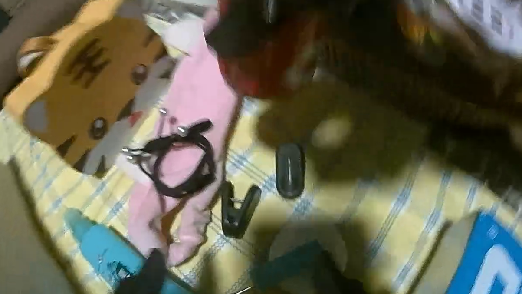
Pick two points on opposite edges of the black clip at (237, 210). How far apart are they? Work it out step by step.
Actual span: about 2.3 cm
Endpoints: (221, 208), (253, 212)
Span in the image = sqrt((253 - 221)^2 + (212 - 208)^2) = 32 px
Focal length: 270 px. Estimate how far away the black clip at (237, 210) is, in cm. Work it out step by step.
Depth = focal length * actual span / span in the image = 270 * 2.3 / 32 = 19.4 cm
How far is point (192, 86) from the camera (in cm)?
22.3
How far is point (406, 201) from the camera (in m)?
0.170
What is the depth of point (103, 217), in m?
0.212
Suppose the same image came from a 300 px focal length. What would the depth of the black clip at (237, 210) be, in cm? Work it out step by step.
Depth = focal length * actual span / span in the image = 300 * 2.3 / 32 = 21.6 cm
